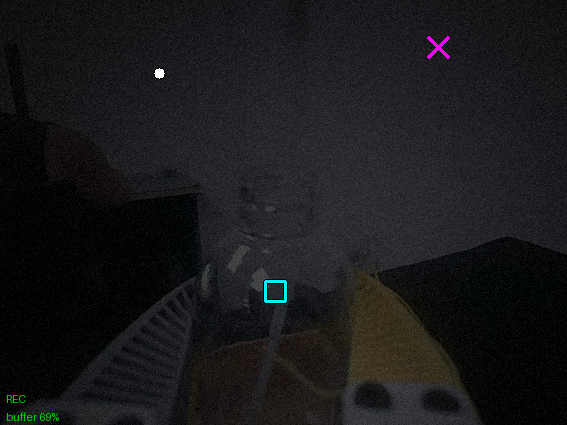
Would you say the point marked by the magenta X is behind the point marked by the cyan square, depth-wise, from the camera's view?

Yes

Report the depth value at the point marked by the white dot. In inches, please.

71.6

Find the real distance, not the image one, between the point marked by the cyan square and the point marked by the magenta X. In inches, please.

34.8

